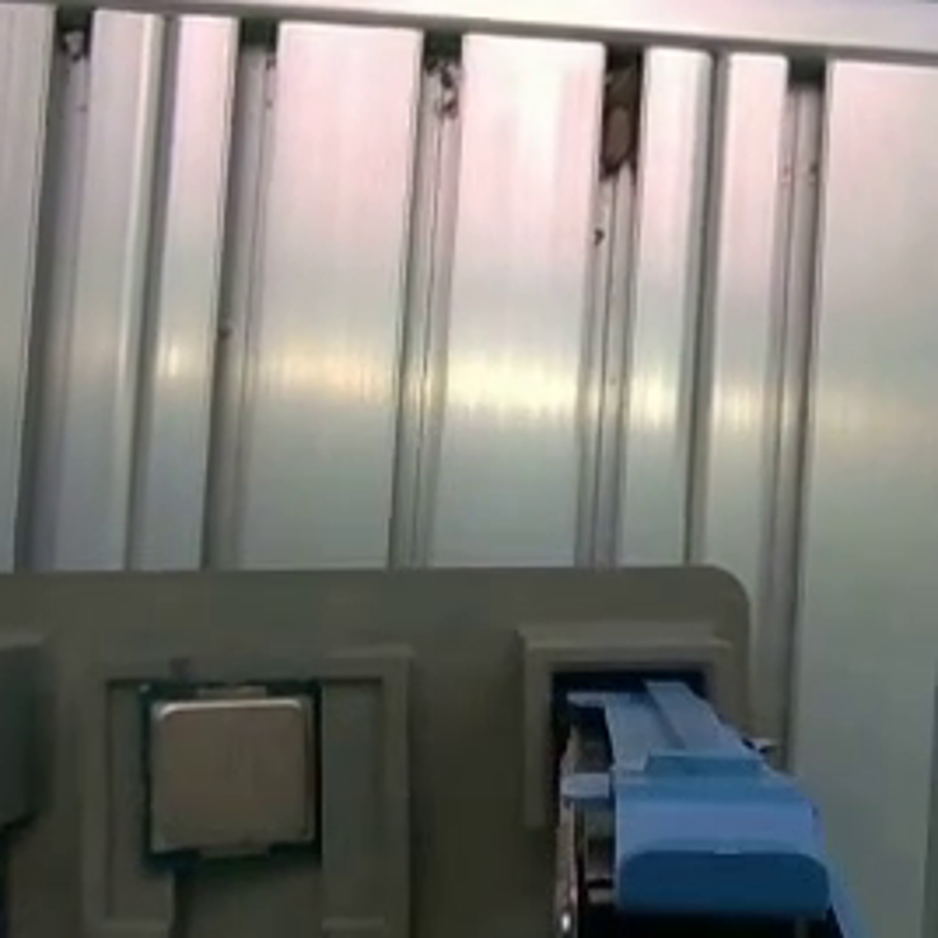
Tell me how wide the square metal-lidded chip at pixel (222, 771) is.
3.2 cm.
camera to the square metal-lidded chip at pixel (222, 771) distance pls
27.7 cm.
